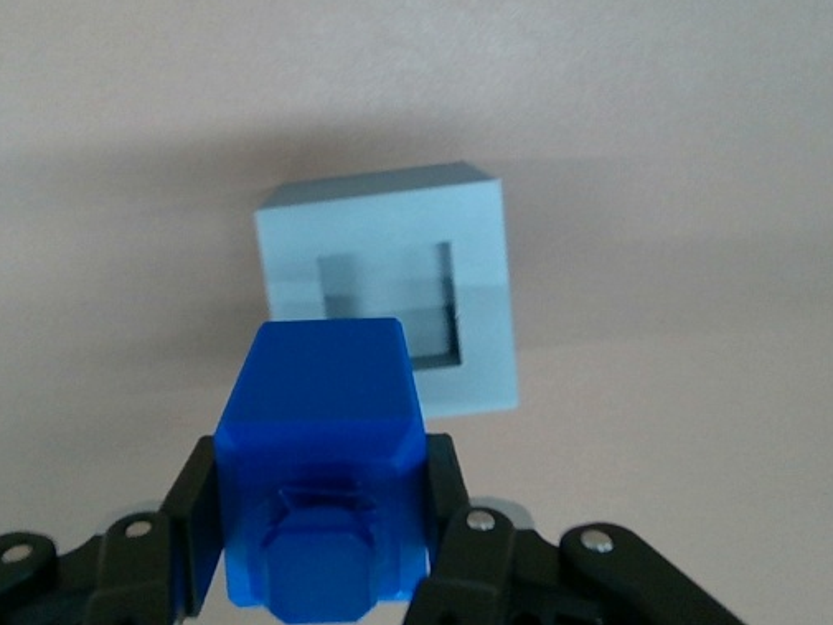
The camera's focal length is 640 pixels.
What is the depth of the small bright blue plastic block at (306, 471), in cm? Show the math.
True size ≈ 4.4 cm
Edges: (217, 474), (422, 468)
Size in pixels = √((422 - 217)² + (474 - 468)²) = 205 px
Depth = focal length × true size / size in pixels = 640 × 4.4 / 205 = 13.7 cm
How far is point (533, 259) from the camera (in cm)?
31.9
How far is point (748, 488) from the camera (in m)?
0.347
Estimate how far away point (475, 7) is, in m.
0.295
